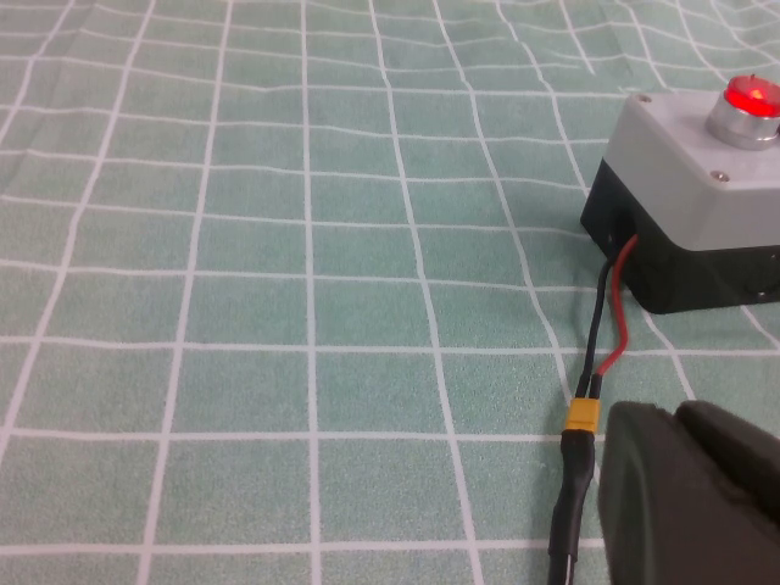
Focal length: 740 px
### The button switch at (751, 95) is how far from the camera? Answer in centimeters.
Approximately 28.8 cm.

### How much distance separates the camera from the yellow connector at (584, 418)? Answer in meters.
0.258 m from the camera.

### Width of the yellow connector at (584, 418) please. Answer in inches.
Roughly 0.4 in.

